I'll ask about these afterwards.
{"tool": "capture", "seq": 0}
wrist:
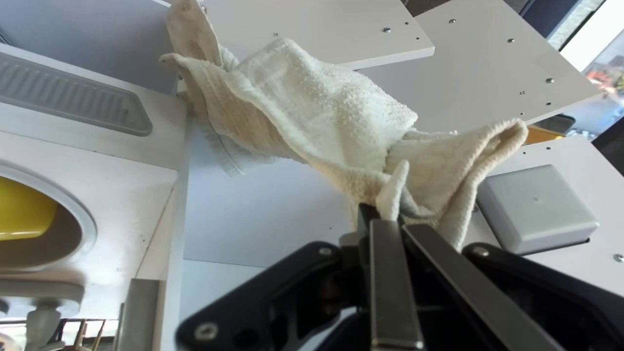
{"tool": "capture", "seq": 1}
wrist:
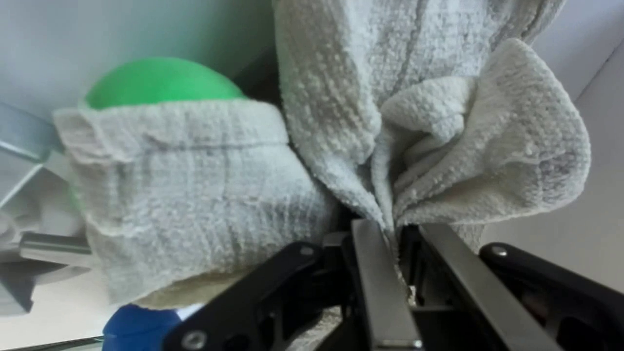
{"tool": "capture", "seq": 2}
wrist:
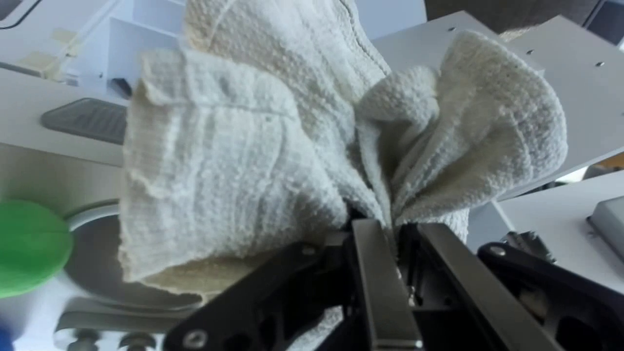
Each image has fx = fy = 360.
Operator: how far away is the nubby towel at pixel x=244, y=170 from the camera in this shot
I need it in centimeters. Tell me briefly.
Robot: About 11.5 centimeters.
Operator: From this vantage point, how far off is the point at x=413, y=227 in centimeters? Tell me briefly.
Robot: Maybe 13.9 centimeters.
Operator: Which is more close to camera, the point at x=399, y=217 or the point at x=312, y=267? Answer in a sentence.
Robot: The closer one is the point at x=312, y=267.
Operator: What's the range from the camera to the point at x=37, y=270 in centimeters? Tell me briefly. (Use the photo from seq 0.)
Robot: Roughly 33.1 centimeters.
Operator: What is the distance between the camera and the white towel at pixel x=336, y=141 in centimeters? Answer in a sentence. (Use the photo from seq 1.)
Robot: That's 12.1 centimeters.
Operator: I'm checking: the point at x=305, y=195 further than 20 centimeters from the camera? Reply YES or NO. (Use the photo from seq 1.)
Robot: NO
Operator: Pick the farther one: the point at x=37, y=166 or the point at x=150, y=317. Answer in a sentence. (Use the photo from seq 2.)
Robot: The point at x=150, y=317 is further away.
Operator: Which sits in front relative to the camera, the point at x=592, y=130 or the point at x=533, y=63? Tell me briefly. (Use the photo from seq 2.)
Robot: Looks like the point at x=592, y=130.
